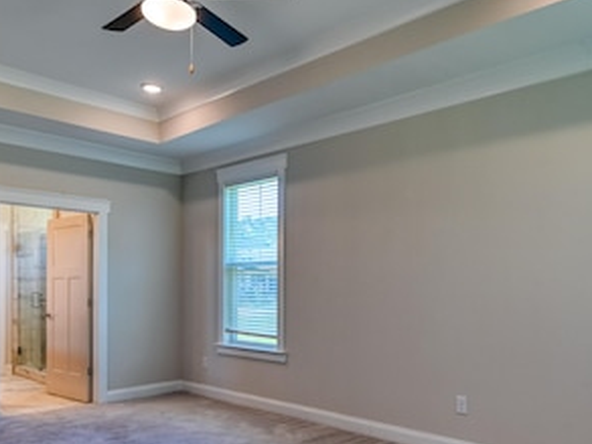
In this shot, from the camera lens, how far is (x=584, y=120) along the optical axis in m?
3.39

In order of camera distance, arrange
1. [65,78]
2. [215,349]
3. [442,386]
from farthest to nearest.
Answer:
1. [215,349]
2. [65,78]
3. [442,386]

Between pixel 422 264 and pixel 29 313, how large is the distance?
238 inches

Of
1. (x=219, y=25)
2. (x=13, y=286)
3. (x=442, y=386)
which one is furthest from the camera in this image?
(x=13, y=286)

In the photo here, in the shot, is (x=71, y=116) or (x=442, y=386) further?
(x=71, y=116)

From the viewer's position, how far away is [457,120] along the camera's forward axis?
4.06 meters

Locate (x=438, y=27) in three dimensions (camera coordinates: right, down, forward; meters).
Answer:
(0.87, -1.14, 3.48)

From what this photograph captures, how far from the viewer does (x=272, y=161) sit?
548 cm

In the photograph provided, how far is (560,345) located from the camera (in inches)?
131

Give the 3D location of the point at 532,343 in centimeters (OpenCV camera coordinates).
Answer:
(154, 80, 346)

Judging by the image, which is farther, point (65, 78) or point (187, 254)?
point (187, 254)

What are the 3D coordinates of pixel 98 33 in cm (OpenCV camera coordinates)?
(-132, -124, 410)

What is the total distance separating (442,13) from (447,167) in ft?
3.51

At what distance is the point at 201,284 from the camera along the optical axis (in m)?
6.24

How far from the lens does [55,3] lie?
12.1 ft

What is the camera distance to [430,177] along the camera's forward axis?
13.7ft

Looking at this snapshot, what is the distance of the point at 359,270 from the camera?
4.61 metres

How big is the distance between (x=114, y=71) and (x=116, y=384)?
3.13 meters

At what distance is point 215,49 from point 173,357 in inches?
141

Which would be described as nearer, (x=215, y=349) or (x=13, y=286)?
(x=215, y=349)

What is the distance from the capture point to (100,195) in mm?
5998

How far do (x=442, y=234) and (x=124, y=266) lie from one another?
358 cm

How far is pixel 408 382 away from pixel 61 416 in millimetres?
3258
